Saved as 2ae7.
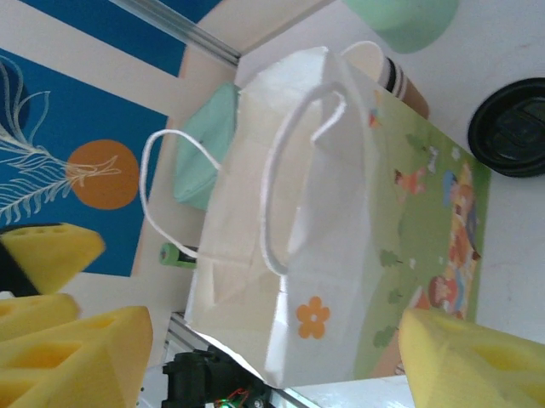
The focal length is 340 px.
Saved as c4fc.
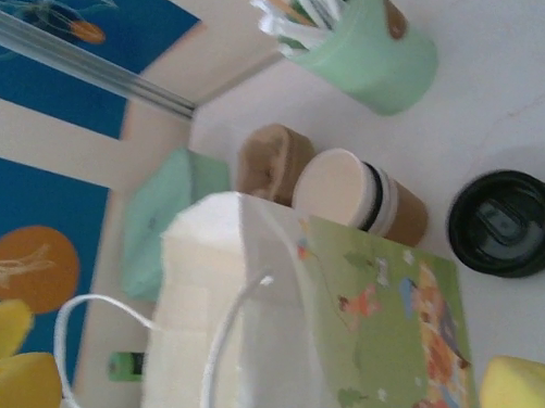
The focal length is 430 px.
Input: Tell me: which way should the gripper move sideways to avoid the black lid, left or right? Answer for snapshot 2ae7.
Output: left
